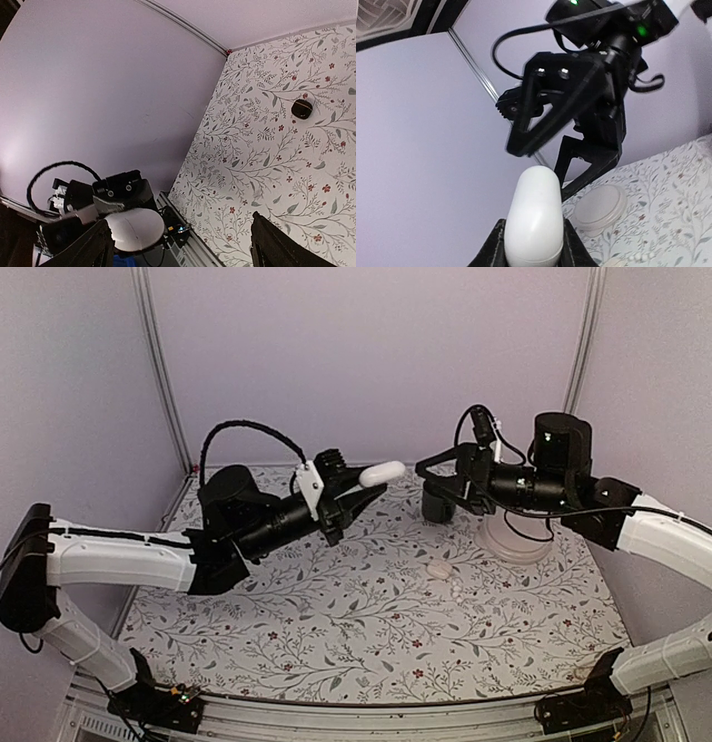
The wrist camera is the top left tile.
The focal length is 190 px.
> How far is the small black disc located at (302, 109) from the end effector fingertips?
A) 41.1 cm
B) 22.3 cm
A
